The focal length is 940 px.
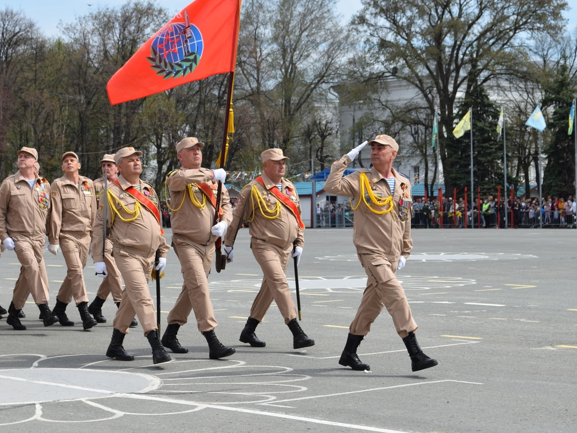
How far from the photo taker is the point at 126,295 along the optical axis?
8570 millimetres

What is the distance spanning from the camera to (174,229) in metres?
9.03

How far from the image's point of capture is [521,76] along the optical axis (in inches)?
2049

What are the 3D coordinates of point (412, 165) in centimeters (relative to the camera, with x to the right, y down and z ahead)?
(1003, -413, 7681)

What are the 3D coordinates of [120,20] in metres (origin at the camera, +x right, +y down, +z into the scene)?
(-9.07, -10.54, 50.63)

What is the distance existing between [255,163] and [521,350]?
158ft

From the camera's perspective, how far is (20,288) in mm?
11304

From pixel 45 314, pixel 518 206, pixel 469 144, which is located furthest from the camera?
pixel 469 144

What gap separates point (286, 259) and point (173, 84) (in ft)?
6.83

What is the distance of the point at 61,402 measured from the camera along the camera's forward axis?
6.53 meters

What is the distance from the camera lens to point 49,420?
19.6 ft

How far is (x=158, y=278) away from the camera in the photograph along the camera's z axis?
9.04 meters

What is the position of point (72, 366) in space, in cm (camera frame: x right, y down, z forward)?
(-187, 130, 816)

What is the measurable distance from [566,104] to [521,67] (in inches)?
327

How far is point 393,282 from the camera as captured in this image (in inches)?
309

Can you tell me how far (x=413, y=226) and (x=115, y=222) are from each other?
45911mm

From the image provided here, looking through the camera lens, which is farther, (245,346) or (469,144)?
(469,144)

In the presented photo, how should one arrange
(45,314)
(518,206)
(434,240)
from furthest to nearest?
(518,206) → (434,240) → (45,314)

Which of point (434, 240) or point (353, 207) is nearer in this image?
point (353, 207)

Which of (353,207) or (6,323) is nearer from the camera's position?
(353,207)

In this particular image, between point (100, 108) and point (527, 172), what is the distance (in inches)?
1323

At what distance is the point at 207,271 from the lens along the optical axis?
356 inches

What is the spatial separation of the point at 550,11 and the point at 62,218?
145 ft
